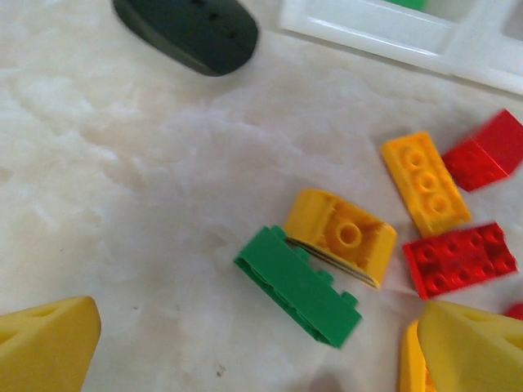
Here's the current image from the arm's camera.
Hauling the flat red brick seen at x=459, y=260 over to the rounded yellow-orange brick seen at x=343, y=237, which side of the flat red brick seen at x=459, y=260 is the trailing side, right or left?
Answer: Right.
Which way would a fan aimed from the rounded yellow-orange brick seen at x=343, y=237 at the flat red brick seen at x=459, y=260 push the air, left or right as seen by the camera?
Answer: Right.
Does moving the green brick seen at x=298, y=286 leftward, as the camera sees it, eat into the gap between it and the black mouse seen at x=186, y=28?
Answer: Yes.
Reading the objects left to right like words in a sentence, does the long yellow-orange brick seen at x=425, y=184 come before or after the black mouse seen at x=186, y=28?
Answer: After.
In a mirror-image copy of this picture, where would the long yellow-orange brick seen at x=425, y=184 be relative to the green brick seen at x=298, y=286: left or right?
Answer: Left.
